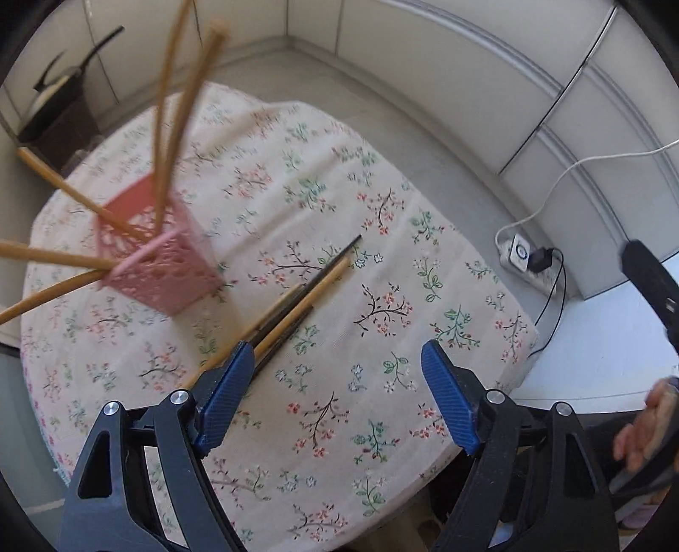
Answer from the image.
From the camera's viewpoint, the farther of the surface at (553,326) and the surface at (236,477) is the surface at (553,326).
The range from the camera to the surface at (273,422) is 7 inches.
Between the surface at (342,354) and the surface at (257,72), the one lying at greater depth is the surface at (257,72).
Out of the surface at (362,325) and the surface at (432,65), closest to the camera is the surface at (362,325).
